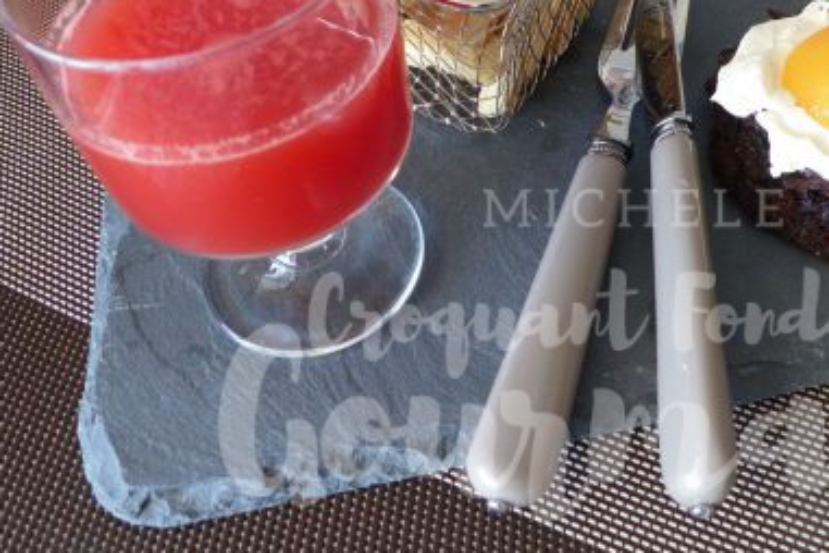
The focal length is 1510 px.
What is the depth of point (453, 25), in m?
0.39
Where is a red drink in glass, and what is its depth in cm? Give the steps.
Pixel: (246, 99)
Opposite edges: (59, 46), (407, 133)
Apparent size = sqrt((407 - 59)^2 + (133 - 46)^2) = 359 px
Physical size ≈ 8.0 cm
Distance from the camera = focal length * physical size / apparent size = 1510 * 8.0 / 359 = 33.6 cm
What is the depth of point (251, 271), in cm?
40.1
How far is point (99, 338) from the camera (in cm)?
38.2
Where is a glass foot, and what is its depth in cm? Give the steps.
Pixel: (323, 284)
Opposite edges: (225, 327), (423, 240)
Apparent size = sqrt((423 - 225)^2 + (327 - 240)^2) = 216 px
Physical size ≈ 5.7 cm
Distance from the camera = focal length * physical size / apparent size = 1510 * 5.7 / 216 = 39.8 cm
